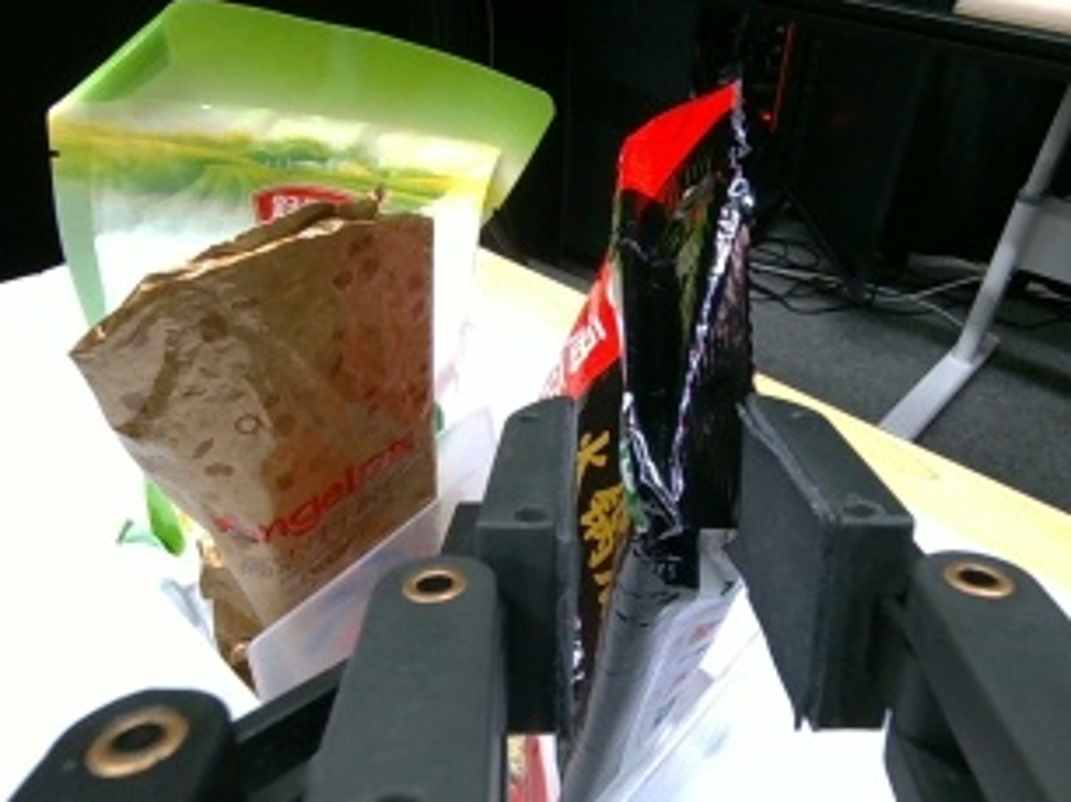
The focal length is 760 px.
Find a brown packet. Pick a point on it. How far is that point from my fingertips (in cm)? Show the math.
Where the fingertips would meet: pixel (653, 450), depth: about 11.2 cm
Brown packet: pixel (253, 362), depth: about 17.6 cm
Forward = object depth - fingertip depth = 17.6 - 11.2 = 6.4 cm
Right of the fingertips: about -8.8 cm
Down from the fingertips: about -1.7 cm
Distance = sqrt(forward^2 + right^2 + down^2) = sqrt(6.4^2 + (-8.8)^2 + (-1.7)^2) = 11.0 cm
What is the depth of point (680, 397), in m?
0.104
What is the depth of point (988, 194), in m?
1.820
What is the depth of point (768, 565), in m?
0.090
